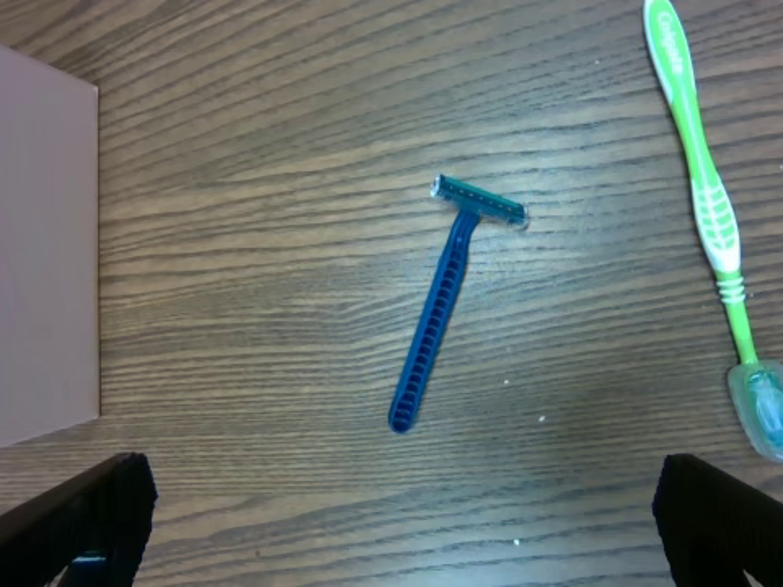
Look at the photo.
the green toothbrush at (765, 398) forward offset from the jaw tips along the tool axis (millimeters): 86
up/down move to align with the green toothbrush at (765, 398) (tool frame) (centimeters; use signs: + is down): 4.3
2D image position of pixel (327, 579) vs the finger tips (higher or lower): lower
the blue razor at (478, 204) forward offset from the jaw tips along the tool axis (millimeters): 152
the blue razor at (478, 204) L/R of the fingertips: right
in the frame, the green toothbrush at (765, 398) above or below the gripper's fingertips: above
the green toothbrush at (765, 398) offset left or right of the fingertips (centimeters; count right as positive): 13.3
